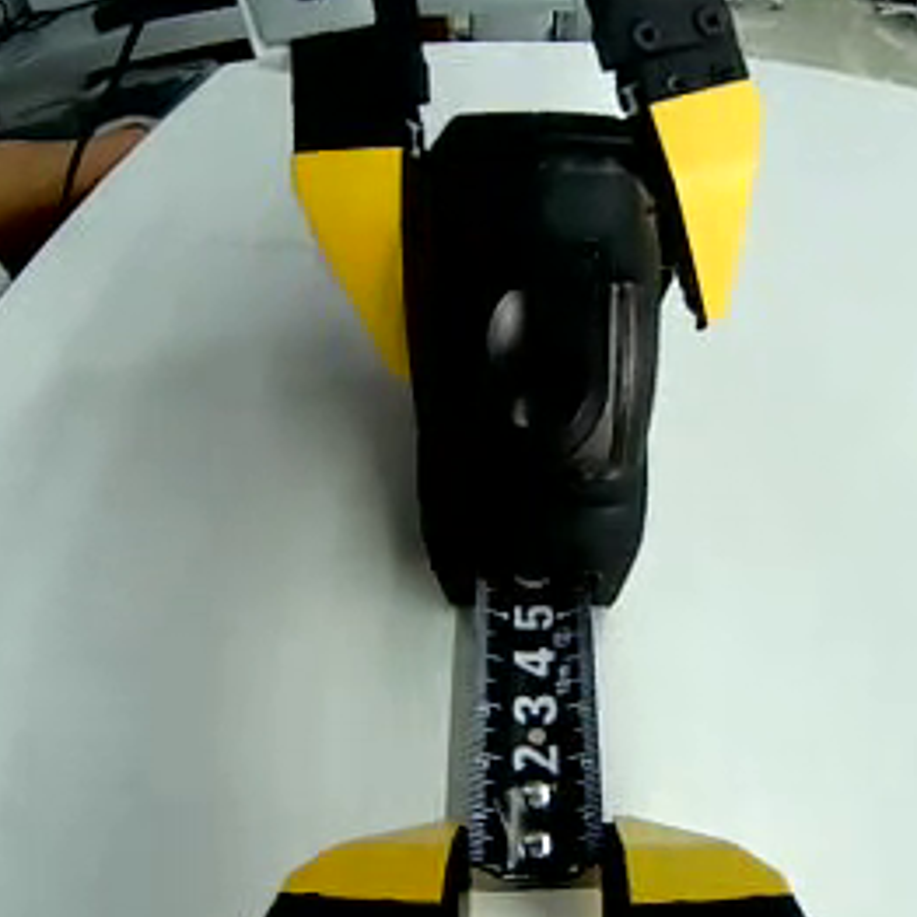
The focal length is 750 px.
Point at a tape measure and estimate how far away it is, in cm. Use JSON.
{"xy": [537, 771], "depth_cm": 11.9}
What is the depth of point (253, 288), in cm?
24.1
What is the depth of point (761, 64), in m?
0.428
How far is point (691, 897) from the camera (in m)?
0.081
